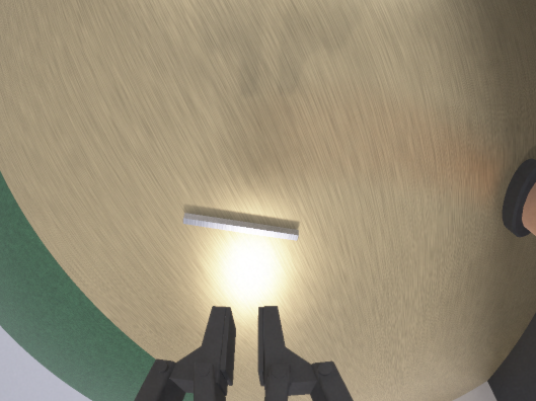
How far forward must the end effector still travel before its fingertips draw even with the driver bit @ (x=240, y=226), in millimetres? ~81 mm.
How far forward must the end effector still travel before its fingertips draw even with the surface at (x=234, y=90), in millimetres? ~100 mm.
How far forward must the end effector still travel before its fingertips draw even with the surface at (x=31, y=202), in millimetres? ~92 mm.
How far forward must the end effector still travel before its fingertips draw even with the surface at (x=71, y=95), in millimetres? ~102 mm.
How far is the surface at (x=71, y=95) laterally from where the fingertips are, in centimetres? 13.5 cm left.
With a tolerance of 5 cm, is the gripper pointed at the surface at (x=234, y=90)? No.
